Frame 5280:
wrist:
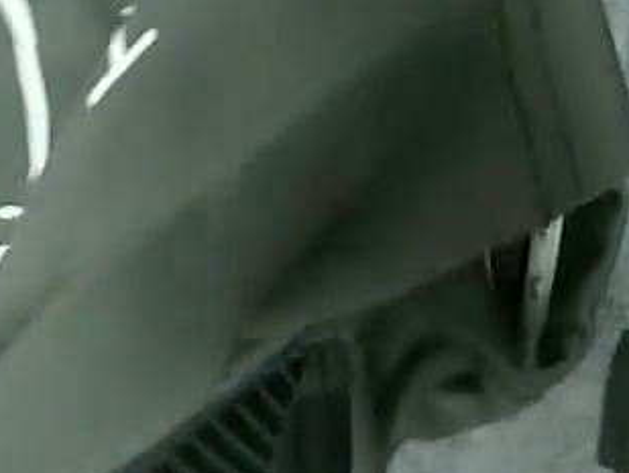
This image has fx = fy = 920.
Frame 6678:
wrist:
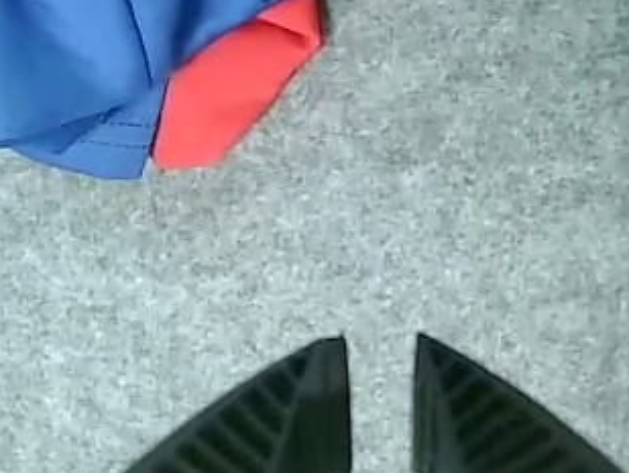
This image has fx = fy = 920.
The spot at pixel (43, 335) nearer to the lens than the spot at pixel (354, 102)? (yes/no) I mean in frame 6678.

no

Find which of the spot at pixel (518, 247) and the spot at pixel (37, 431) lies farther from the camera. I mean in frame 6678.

The spot at pixel (37, 431) is the more distant one.

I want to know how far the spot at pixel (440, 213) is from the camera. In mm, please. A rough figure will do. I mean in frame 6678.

Roughly 257 millimeters from the viewpoint.

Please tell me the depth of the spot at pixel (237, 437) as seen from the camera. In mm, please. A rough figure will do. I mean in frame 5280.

Maybe 111 millimeters.

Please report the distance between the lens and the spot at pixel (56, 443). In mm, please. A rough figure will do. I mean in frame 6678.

The camera is 313 millimeters from the spot at pixel (56, 443).

